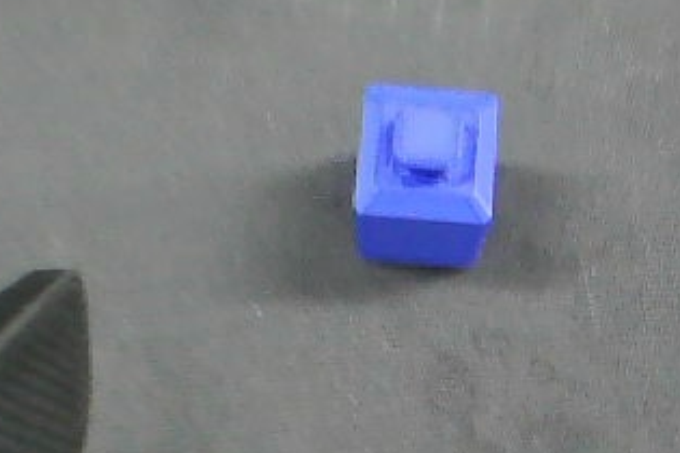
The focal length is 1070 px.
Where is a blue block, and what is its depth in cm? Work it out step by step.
Location: (430, 141)
Opposite edges: (356, 172), (494, 181)
Apparent span = √((494 - 356)² + (181 - 172)²) = 138 px
True span ≈ 4.6 cm
Depth = focal length × true span / apparent span = 1070 × 4.6 / 138 = 35.7 cm
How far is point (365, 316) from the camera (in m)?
0.409
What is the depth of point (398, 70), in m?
0.450
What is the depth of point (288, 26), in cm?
45.6
